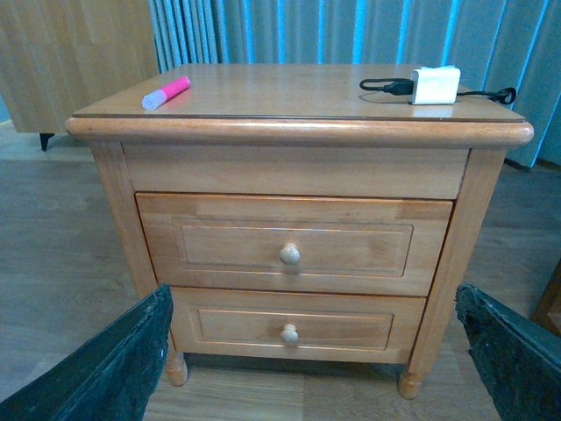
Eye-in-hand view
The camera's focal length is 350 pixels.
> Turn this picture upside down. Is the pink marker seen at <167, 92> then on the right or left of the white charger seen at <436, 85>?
right
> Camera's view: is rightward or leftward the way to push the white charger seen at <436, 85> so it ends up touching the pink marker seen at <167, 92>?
leftward
